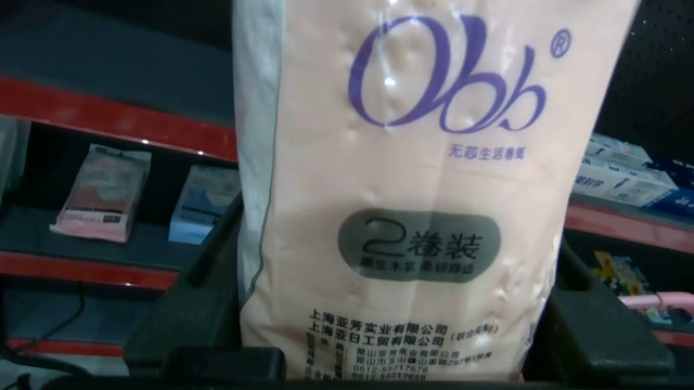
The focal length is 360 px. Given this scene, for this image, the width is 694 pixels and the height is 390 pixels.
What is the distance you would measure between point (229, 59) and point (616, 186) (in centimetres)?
56.6

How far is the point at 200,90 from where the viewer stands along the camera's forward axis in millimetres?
415

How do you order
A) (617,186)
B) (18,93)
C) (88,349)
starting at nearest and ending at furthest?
(18,93)
(617,186)
(88,349)

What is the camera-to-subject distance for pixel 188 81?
418mm

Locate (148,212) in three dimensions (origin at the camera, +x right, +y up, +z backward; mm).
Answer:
(-405, -34, -725)

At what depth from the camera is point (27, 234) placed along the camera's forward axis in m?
0.633

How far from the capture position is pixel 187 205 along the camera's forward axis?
0.721 m

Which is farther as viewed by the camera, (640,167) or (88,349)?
(88,349)

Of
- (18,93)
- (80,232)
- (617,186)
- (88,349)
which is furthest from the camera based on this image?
(88,349)

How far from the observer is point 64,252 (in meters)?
0.639

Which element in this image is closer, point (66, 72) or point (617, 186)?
point (66, 72)

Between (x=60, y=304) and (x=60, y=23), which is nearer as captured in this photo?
(x=60, y=23)

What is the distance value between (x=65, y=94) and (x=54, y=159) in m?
0.462

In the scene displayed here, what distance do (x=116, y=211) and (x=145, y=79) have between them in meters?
0.384

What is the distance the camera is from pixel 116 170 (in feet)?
2.348

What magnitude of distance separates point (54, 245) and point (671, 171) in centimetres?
103.1

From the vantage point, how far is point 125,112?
0.371 metres

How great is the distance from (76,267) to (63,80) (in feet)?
1.419

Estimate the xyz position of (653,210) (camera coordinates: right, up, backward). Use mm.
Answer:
(466, -22, -553)

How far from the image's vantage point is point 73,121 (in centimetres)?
36.4

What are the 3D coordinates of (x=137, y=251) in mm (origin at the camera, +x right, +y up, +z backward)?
(-402, -106, -682)

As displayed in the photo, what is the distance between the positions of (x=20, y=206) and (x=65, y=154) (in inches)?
4.86

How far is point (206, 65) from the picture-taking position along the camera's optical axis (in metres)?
0.446
